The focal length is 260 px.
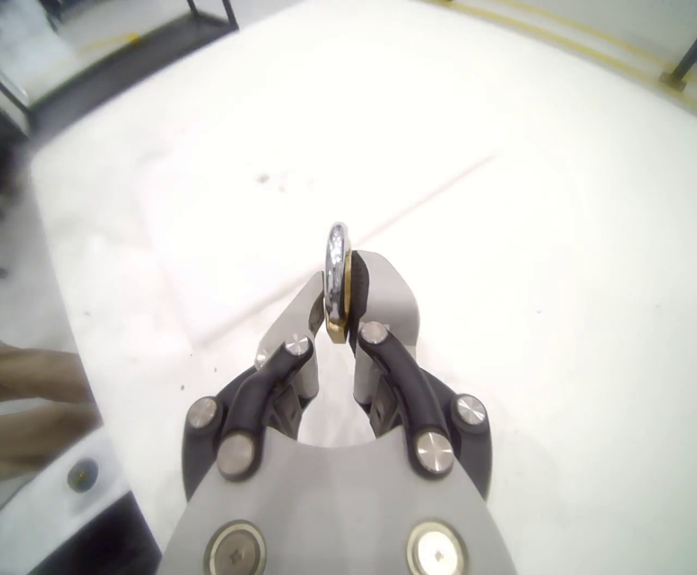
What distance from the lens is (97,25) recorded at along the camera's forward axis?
2.141 m

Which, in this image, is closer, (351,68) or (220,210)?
(220,210)

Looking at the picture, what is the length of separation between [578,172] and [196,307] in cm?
33.1

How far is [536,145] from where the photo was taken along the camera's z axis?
227 millimetres

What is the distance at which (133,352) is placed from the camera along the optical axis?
18.6 cm

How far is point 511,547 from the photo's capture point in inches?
4.81

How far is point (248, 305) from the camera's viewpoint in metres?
0.192

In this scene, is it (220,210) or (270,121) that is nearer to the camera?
(220,210)

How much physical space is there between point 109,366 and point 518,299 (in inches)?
11.63

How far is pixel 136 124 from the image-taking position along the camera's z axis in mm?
311

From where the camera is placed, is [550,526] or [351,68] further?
[351,68]

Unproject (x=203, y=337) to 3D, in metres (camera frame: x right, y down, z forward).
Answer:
(-0.101, 0.044, 0.185)

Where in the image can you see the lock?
[336,282]

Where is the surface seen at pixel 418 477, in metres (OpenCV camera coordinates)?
(0.016, 0.043, 0.053)

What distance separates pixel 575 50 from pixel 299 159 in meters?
0.367

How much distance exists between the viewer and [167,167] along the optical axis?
0.268m

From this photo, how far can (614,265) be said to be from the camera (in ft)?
0.573

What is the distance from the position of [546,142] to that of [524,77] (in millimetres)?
107
